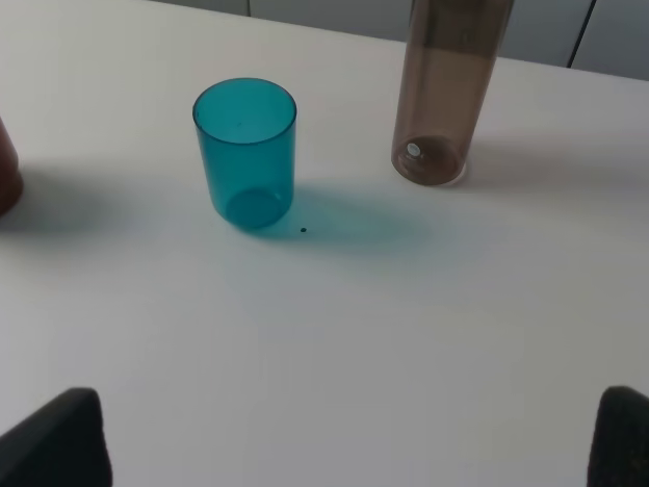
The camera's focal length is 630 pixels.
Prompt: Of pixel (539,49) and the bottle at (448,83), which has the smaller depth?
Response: bottle at (448,83)

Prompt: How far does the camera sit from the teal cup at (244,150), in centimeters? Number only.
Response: 41.2

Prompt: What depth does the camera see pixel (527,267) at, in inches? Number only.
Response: 18.6

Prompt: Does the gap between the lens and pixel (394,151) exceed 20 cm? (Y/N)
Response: Y

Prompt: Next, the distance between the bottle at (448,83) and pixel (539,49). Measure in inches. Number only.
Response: 15.4

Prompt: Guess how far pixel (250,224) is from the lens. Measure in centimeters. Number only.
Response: 47.7

